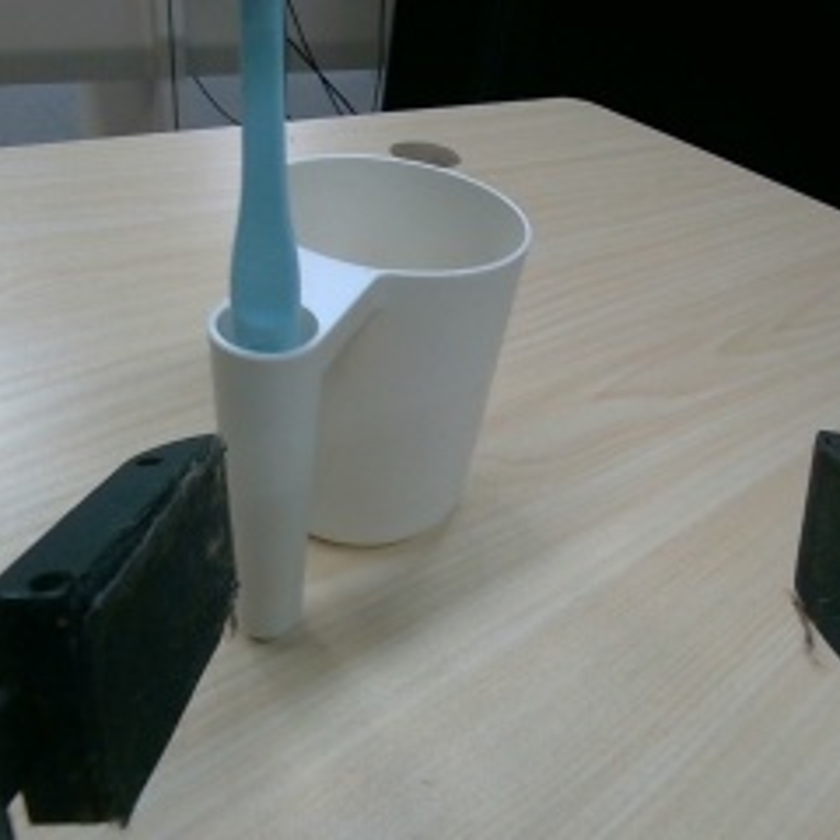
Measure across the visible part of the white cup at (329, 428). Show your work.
True size: about 14.1 cm
Edge pixels: (274, 635), (401, 162)
Size in pixels = sqrt((401 - 274)^2 + (635 - 162)^2) = 490 px
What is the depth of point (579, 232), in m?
0.454
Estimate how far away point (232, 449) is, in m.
0.156
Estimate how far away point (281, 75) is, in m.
0.114
